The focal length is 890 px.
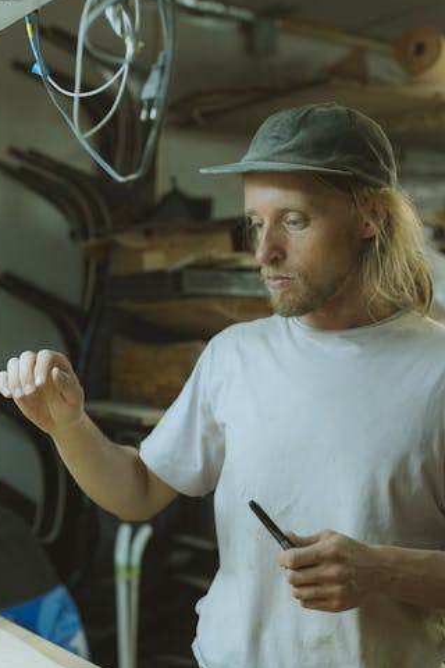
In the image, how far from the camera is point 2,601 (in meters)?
2.48

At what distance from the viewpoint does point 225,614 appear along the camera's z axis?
1449 mm

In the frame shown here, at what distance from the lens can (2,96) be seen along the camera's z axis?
11.2 feet

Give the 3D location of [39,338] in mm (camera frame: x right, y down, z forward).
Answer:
(-726, 20, 3549)

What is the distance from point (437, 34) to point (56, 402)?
2.15 m

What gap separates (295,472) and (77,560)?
1947 mm

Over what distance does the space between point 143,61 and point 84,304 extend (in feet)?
3.37

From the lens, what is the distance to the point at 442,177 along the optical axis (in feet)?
15.3

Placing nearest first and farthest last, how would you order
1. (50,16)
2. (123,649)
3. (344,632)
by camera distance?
(344,632) < (123,649) < (50,16)

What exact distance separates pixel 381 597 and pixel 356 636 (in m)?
0.07

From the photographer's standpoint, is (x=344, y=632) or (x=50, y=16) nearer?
(x=344, y=632)

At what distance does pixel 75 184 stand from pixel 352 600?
2.45 meters

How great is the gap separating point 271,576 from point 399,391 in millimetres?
354

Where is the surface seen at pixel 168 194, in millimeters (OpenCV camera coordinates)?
(-204, -532, 3418)

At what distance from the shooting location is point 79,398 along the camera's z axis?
1.51m

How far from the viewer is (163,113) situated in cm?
120

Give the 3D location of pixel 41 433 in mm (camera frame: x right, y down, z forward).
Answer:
(-692, 379, 3399)

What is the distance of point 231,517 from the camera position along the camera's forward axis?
4.90 ft

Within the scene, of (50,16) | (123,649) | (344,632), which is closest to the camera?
(344,632)

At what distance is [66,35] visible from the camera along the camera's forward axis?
130 inches

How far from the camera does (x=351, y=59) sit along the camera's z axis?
318 centimetres

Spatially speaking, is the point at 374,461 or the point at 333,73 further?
the point at 333,73
